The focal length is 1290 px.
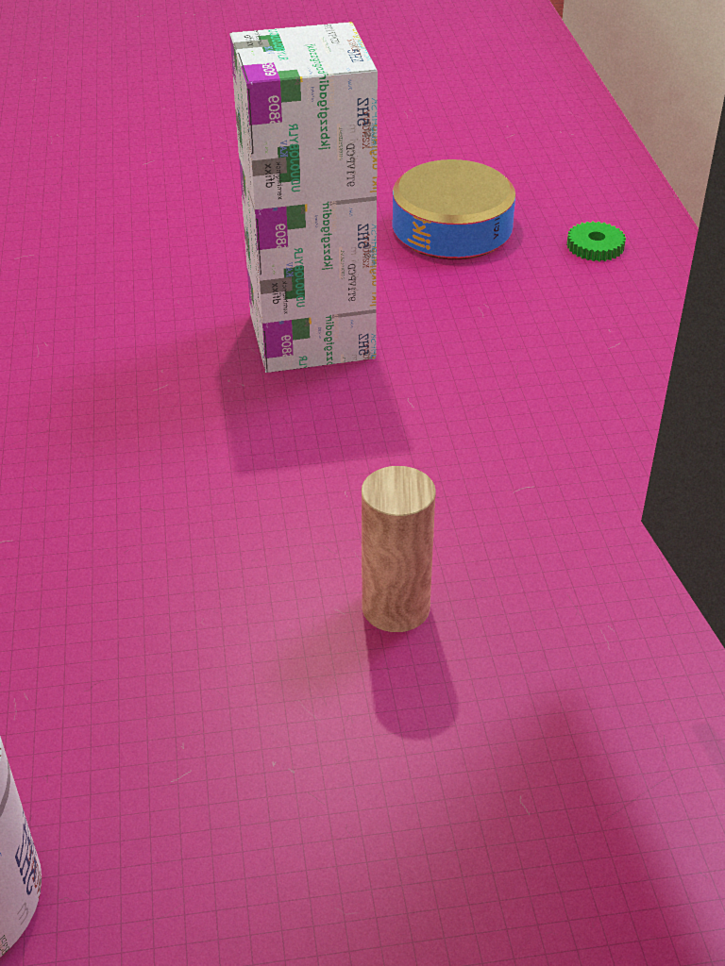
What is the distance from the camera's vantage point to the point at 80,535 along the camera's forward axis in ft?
2.258

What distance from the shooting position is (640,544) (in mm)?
682

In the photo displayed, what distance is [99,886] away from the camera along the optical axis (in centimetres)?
53.4

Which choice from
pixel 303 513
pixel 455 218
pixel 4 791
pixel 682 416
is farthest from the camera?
pixel 455 218

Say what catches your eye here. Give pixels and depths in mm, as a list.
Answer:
- can [453, 209]: 870 mm
- cylinder [396, 547]: 597 mm

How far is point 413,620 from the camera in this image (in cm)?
63.4

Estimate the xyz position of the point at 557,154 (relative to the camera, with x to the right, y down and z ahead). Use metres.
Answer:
(0.151, -0.255, 1.000)

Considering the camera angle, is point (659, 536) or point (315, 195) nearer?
point (659, 536)

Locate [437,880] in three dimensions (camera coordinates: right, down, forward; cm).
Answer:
(3.1, 16.5, 53.6)

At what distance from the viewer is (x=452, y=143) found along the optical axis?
101.3 cm

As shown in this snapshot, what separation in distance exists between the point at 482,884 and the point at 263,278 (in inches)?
14.62

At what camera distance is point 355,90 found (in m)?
0.682

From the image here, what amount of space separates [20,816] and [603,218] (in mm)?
618

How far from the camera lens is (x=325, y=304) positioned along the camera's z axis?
76.8 centimetres

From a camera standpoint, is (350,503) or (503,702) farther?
(350,503)

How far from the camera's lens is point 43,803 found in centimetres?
56.4

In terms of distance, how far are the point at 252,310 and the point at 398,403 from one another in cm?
12.1

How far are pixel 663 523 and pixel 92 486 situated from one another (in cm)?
32.0
